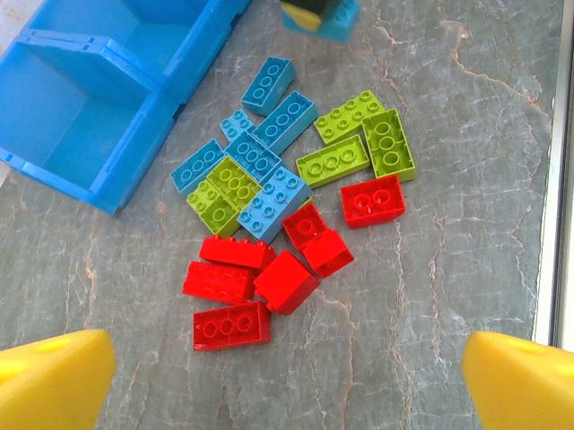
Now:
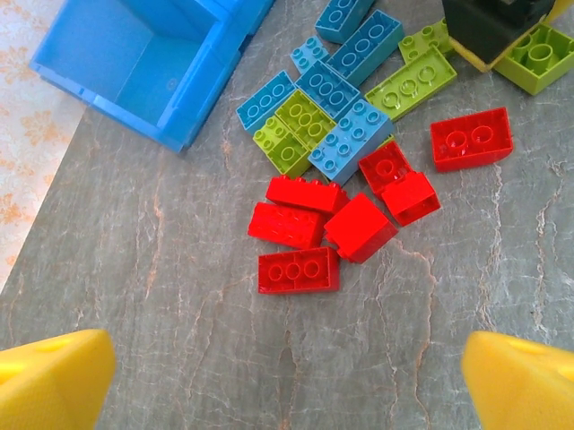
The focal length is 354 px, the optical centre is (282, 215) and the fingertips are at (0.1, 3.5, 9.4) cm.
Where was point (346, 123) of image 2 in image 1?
[269, 187]
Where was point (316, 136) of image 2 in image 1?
[244, 198]
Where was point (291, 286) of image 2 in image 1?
[225, 341]
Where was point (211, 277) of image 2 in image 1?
[146, 338]
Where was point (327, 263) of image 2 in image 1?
[258, 317]
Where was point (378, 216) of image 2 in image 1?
[300, 270]
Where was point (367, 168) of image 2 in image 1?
[290, 227]
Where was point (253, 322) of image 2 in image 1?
[189, 380]
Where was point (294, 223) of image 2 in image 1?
[227, 280]
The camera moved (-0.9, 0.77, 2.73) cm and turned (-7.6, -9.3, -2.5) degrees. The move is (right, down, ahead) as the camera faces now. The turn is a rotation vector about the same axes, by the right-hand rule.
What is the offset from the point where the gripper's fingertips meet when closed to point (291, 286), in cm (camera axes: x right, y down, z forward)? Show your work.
In image 1: (225, 341)
Lens distortion: small, but there's too little parallax to triangulate reliably
Depth by eye ≈ 27.9 cm
Right of the camera = (x - centre x) × depth / focal length = (291 - 282) × 27.9 / 354 = 0.7 cm
Down from the camera = (y - centre y) × depth / focal length = (286 - 215) × 27.9 / 354 = 5.6 cm
Offset = (right, down, depth) - fingertips = (0.7, 5.6, 27.9) - (0.1, 3.5, 9.4) = (0.6, 2.1, 18.5) cm
Between the fingers? no
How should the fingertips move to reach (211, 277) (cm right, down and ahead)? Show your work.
In image 1: (146, 338)
Lens distortion: small
Without the rotation = (146, 338) rotated by (7.6, 9.3, 2.5) degrees = (208, 279)
Parallax in x = 208 - 211 = -3 px, too small to triangulate
Depth by eye ≈ 34.6 cm
Right of the camera = (x - centre x) × depth / focal length = (211 - 282) × 34.6 / 354 = -6.9 cm
Down from the camera = (y - centre y) × depth / focal length = (277 - 215) × 34.6 / 354 = 6.1 cm
Offset = (right, down, depth) - fingertips = (-6.9, 6.1, 34.6) - (0.1, 3.5, 9.4) = (-7.0, 2.6, 25.2) cm
Between the fingers? no
